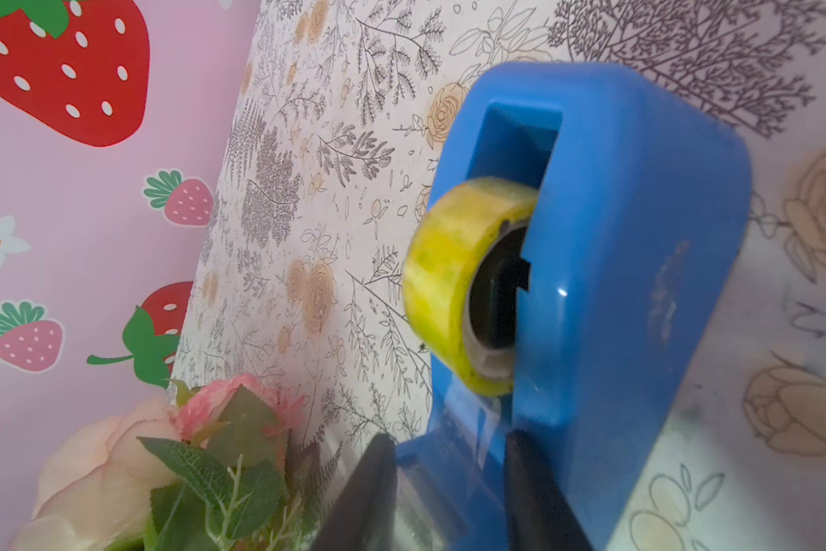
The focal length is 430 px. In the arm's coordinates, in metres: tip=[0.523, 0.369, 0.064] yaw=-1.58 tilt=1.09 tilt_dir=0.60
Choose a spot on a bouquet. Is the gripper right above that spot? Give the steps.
Bouquet: at (176, 496)
Going straight down, the gripper lands at: (494, 455)
Offset right in the image ≈ -0.182 m
Offset up in the image ≈ -0.033 m
Image right, in the arm's axes = (cos(yaw), sin(yaw)) = (cos(-1.58), sin(-1.58)) = (-0.009, -1.000)
Image up, in the arm's axes = (-sin(yaw), cos(yaw)) = (1.000, -0.009)
Move = offset right × image right + offset up × image up = -0.182 × (-0.009, -1.000) + (-0.033) × (1.000, -0.009) = (-0.031, 0.182) m
Target = tip + move = (0.523, 0.369) + (-0.031, 0.182) = (0.492, 0.551) m
Distance to move = √((-0.031)² + 0.182²) = 0.185 m
Lined up (within 0.02 m)? 0.185 ≥ 0.02, so no
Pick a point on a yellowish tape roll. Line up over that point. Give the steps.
Yellowish tape roll: at (484, 208)
Going straight down, the gripper lands at: (494, 455)
Offset right in the image ≈ 0.024 m, after correcting for the viewing angle (in raw pixels, the point is left of the landing spot)
Offset up in the image ≈ 0.046 m
Image right, in the arm's axes = (cos(yaw), sin(yaw)) = (cos(-1.58), sin(-1.58)) = (-0.009, -1.000)
Image up, in the arm's axes = (-sin(yaw), cos(yaw)) = (1.000, -0.009)
Move = offset right × image right + offset up × image up = 0.024 × (-0.009, -1.000) + 0.046 × (1.000, -0.009) = (0.046, -0.024) m
Target = tip + move = (0.523, 0.369) + (0.046, -0.024) = (0.569, 0.345) m
Distance to move = √(0.046² + (-0.024)²) = 0.052 m
Lined up before moving (within 0.02 m)? 0.052 ≥ 0.02, so no
